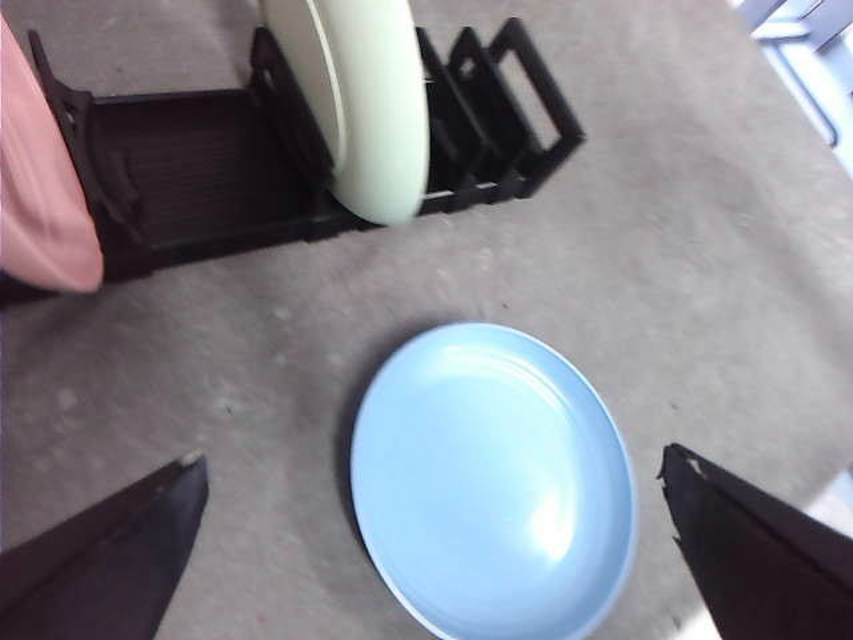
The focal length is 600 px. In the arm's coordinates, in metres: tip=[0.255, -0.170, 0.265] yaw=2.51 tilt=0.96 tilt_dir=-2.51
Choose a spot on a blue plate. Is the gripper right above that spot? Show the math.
Blue plate: at (493, 482)
Spot straight below the gripper: (259, 598)
Gap right in the image ≈ 0.136 m
Gap up in the image ≈ 0.072 m
Image right, in the arm's axes = (cos(yaw), sin(yaw)) = (cos(2.51), sin(2.51)) = (-0.807, 0.590)
Image up, in the arm's axes = (-sin(yaw), cos(yaw)) = (-0.590, -0.807)
Move = gap right * image right + gap up * image up = 0.136 * (-0.807, 0.590) + 0.072 * (-0.590, -0.807) = (-0.152, 0.022) m
New position = tip + move = (0.255, -0.170) + (-0.152, 0.022) = (0.103, -0.148) m
Distance to move = sqrt((-0.152)^2 + 0.022^2) = 0.154 m
Lined up (within 0.02 m)? 0.154 >= 0.02, so no
